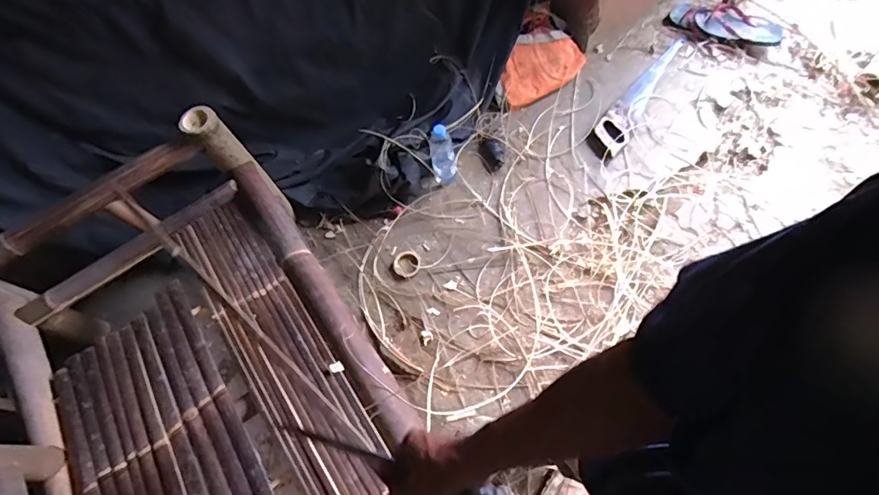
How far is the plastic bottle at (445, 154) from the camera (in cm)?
145.6
